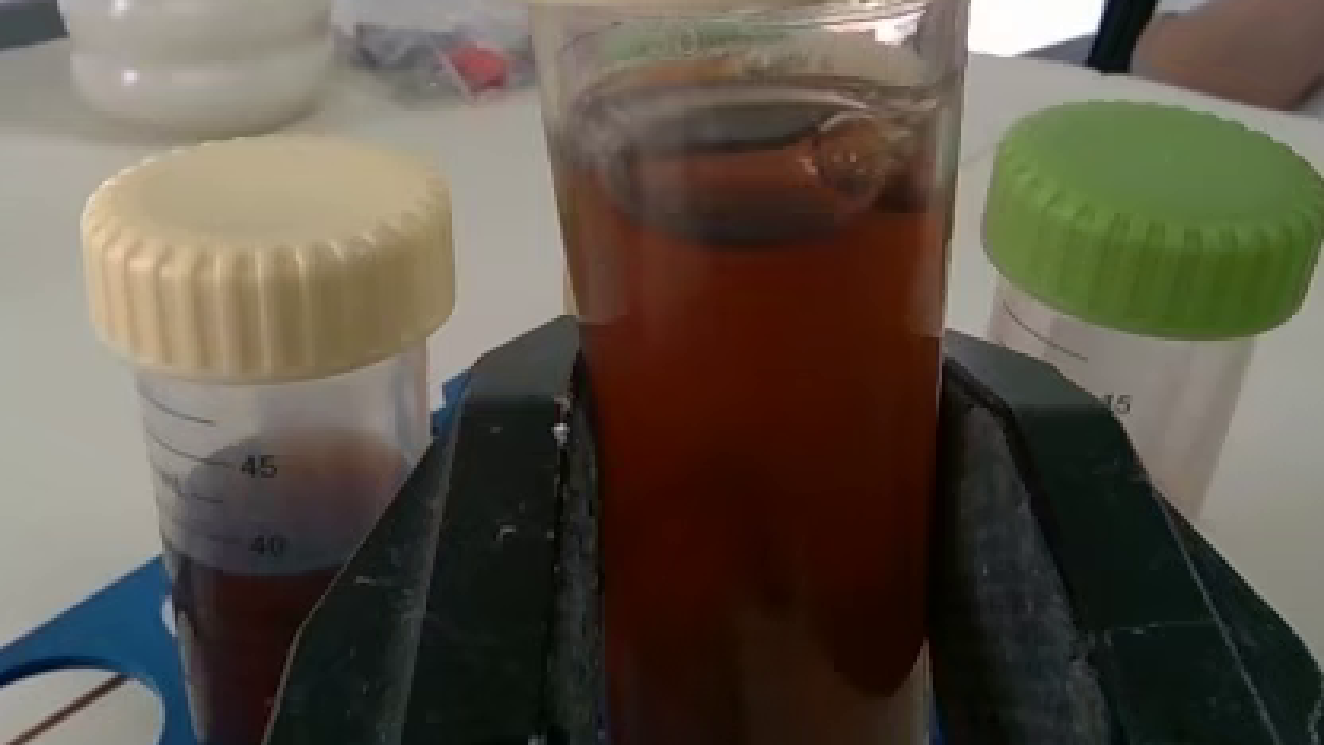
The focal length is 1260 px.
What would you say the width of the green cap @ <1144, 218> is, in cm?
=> 3 centimetres
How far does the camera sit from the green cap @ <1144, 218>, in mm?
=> 126 millimetres
